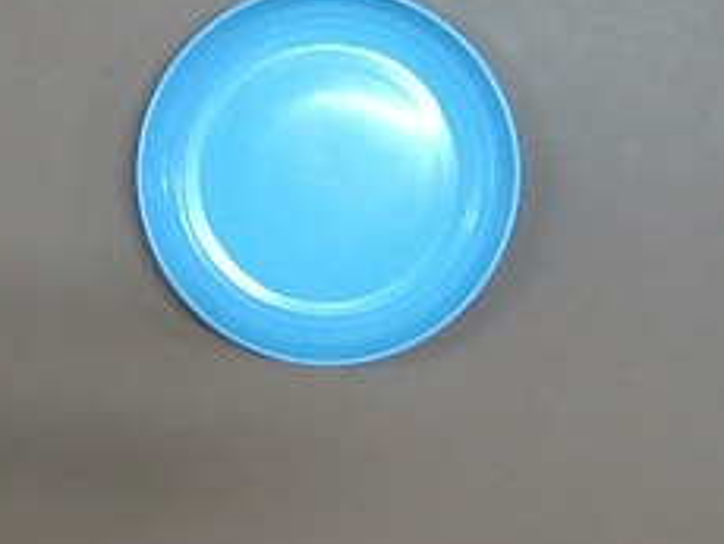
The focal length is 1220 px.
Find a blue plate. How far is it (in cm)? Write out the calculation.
Location: (325, 139)
Edges: (140, 174), (517, 174)
Apparent span = 517 − 140 = 377 px
Physical span ≈ 19.5 cm
Distance from the camera = focal length × physical span ÷ apparent span = 1220 × 19.5 ÷ 377 = 63.1 cm
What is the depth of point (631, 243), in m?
0.652
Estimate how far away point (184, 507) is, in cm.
66.3
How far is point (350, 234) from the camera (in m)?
0.648
